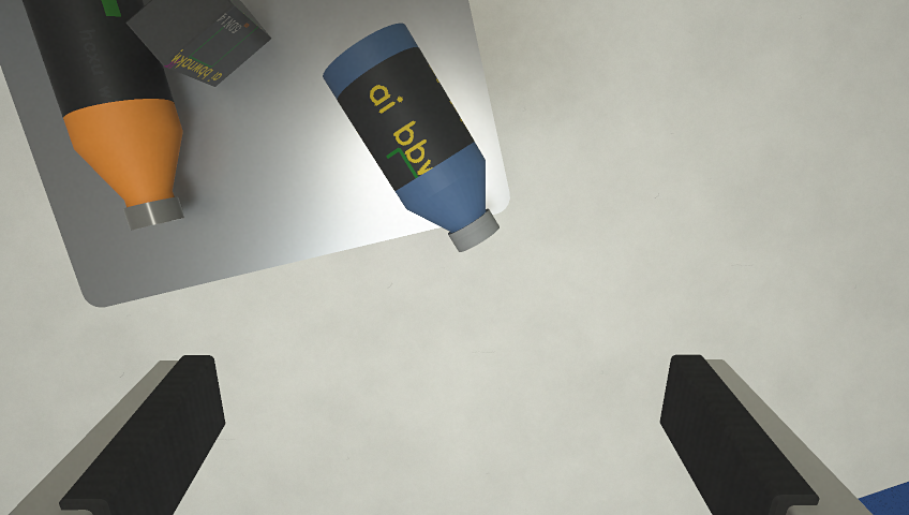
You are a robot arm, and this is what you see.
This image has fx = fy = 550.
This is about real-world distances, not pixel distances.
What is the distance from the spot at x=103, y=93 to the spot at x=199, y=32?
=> 2.6 inches
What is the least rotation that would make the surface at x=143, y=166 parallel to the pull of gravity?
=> 51 deg
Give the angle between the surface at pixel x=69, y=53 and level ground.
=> 5 deg
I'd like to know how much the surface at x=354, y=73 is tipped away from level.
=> 24 deg
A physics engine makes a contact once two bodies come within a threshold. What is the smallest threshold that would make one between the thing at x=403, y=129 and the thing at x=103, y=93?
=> 3.5 inches
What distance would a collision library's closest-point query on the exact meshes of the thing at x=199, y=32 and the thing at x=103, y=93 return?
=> 0.3 inches
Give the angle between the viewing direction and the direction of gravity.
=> 10 deg
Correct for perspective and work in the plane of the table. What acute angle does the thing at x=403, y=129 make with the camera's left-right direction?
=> 58 deg
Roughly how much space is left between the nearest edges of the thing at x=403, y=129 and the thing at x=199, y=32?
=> 1.8 inches
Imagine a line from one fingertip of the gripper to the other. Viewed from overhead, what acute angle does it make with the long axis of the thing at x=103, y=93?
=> 77 deg
